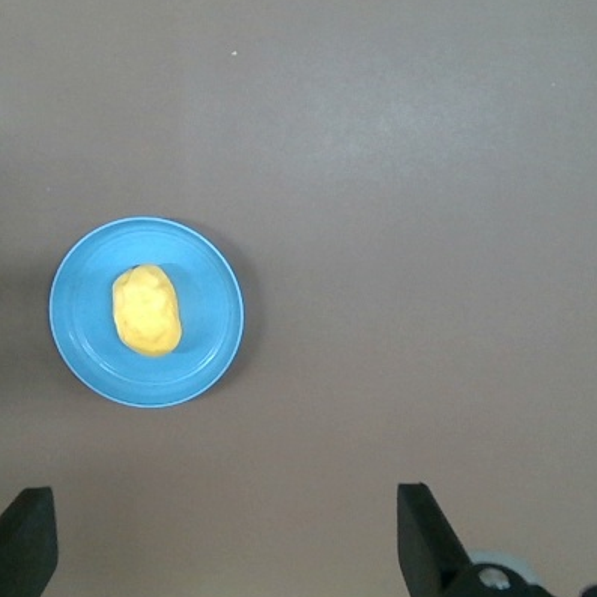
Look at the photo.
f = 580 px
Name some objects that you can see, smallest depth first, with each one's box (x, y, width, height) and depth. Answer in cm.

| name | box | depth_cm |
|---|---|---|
| yellow lump | [113, 265, 69, 91] | 55.4 |
| blue plate | [50, 217, 194, 191] | 60.4 |

